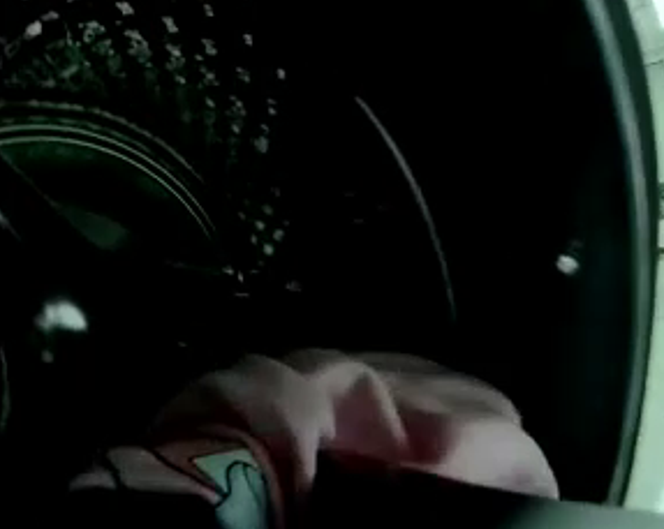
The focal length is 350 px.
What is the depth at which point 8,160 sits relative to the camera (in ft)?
0.910

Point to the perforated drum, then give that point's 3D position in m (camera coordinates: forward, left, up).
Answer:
(10, 158), at (0.282, 0.346, 0.124)

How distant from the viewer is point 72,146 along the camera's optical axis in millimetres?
344

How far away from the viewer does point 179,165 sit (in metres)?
0.422

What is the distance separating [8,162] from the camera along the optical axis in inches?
10.91

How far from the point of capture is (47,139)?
1.035ft

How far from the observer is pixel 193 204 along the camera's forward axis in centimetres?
45.7

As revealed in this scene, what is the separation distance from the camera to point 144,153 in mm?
403
